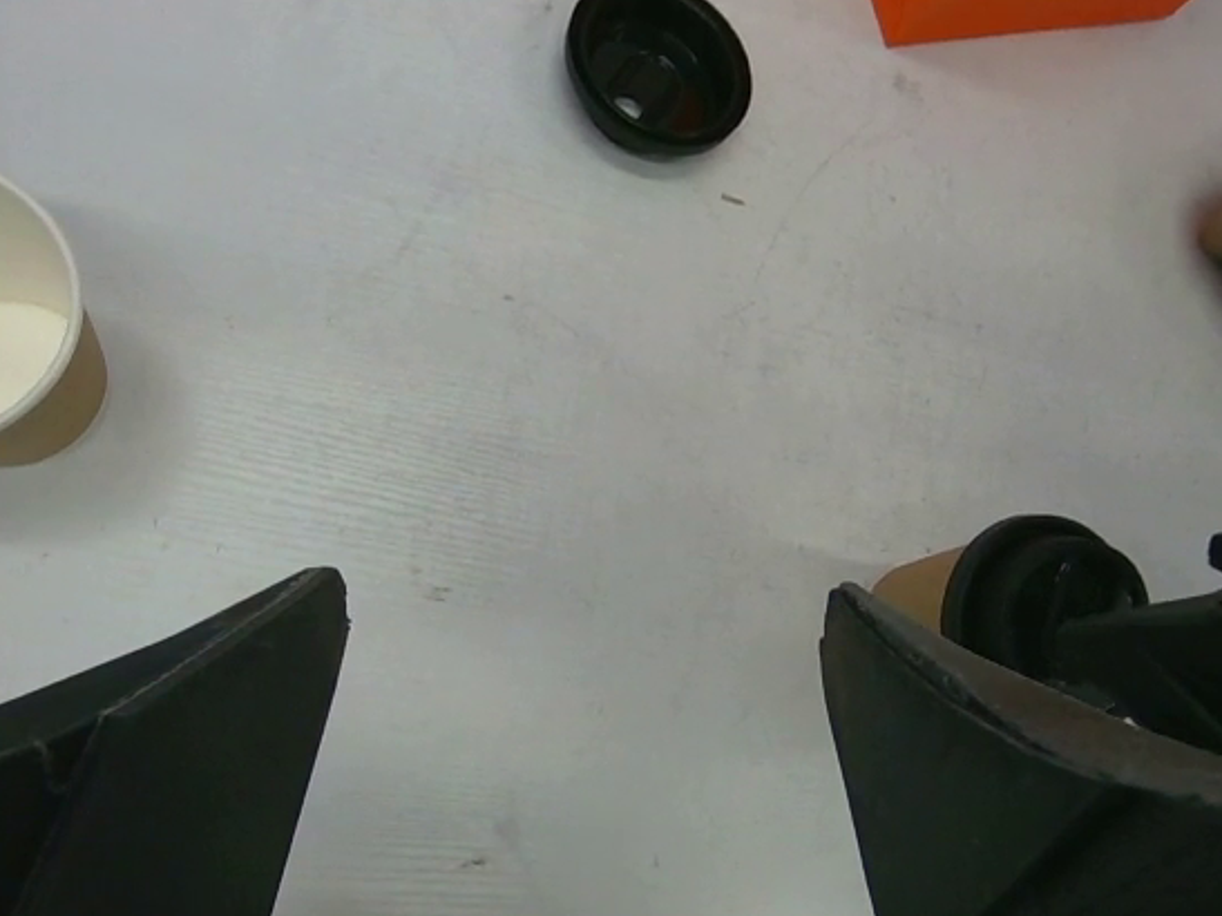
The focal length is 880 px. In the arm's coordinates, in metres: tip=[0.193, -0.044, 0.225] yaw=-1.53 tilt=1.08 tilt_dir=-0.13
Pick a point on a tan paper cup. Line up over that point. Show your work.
Tan paper cup: at (1, 356)
Where the gripper would land: (445, 623)
Gap right in the picture ~ -0.167 m
Gap up in the picture ~ 0.095 m
Picture right, in the arm's axes = (cos(yaw), sin(yaw)) = (cos(-1.53), sin(-1.53)) = (0.041, -0.999)
Picture up, in the arm's axes = (-sin(yaw), cos(yaw)) = (0.999, 0.041)
Move = gap right * picture right + gap up * picture up = -0.167 * (0.041, -0.999) + 0.095 * (0.999, 0.041) = (0.088, 0.171) m
Goal = tip + move = (0.193, -0.044) + (0.088, 0.171) = (0.281, 0.127) m
Distance to move = sqrt(0.088**2 + 0.171**2) = 0.192 m
Lined up before moving (within 0.02 m)? 0.192 >= 0.02, so no
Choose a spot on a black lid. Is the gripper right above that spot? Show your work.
Black lid: at (662, 77)
Where the gripper would land: (445, 623)
Gap right in the picture ~ 0.089 m
Gap up in the picture ~ 0.256 m
Picture right, in the arm's axes = (cos(yaw), sin(yaw)) = (cos(-1.53), sin(-1.53)) = (0.041, -0.999)
Picture up, in the arm's axes = (-sin(yaw), cos(yaw)) = (0.999, 0.041)
Move = gap right * picture right + gap up * picture up = 0.089 * (0.041, -0.999) + 0.256 * (0.999, 0.041) = (0.259, -0.078) m
Goal = tip + move = (0.193, -0.044) + (0.259, -0.078) = (0.452, -0.122) m
Distance to move = sqrt(0.259**2 + (-0.078)**2) = 0.270 m
Lined up (within 0.02 m)? 0.270 >= 0.02, so no
